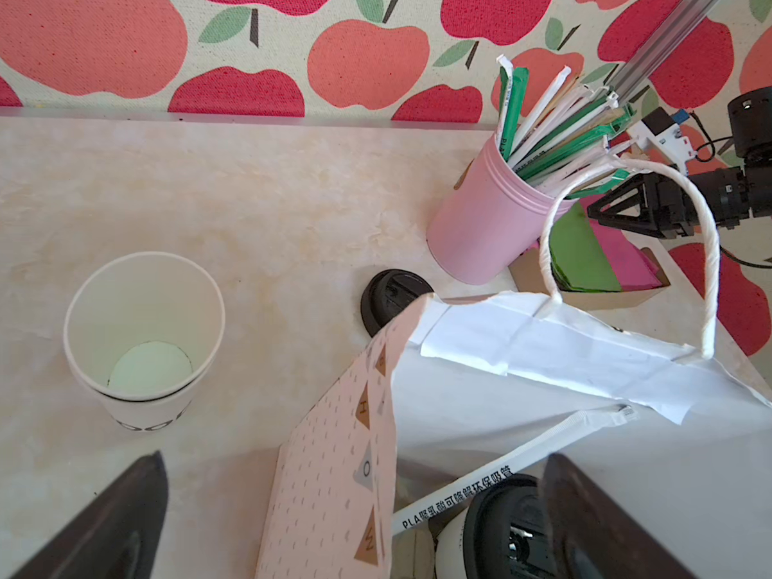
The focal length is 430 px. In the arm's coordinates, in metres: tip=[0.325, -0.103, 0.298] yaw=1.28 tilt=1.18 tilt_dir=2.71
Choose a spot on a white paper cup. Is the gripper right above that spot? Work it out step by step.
White paper cup: at (145, 314)
Spot straight below the gripper: (219, 564)
Offset right in the picture ≈ -0.088 m
Offset up in the picture ≈ 0.137 m
Picture right, in the arm's axes = (cos(yaw), sin(yaw)) = (cos(1.28), sin(1.28)) = (0.287, 0.958)
Picture up, in the arm's axes = (-sin(yaw), cos(yaw)) = (-0.958, 0.287)
Move = offset right * picture right + offset up * picture up = -0.088 * (0.287, 0.958) + 0.137 * (-0.958, 0.287) = (-0.157, -0.045) m
Target = tip + move = (0.325, -0.103) + (-0.157, -0.045) = (0.168, -0.148) m
Length of the move = sqrt((-0.157)^2 + (-0.045)^2) = 0.163 m
Lined up (within 0.02 m)? 0.163 >= 0.02, so no
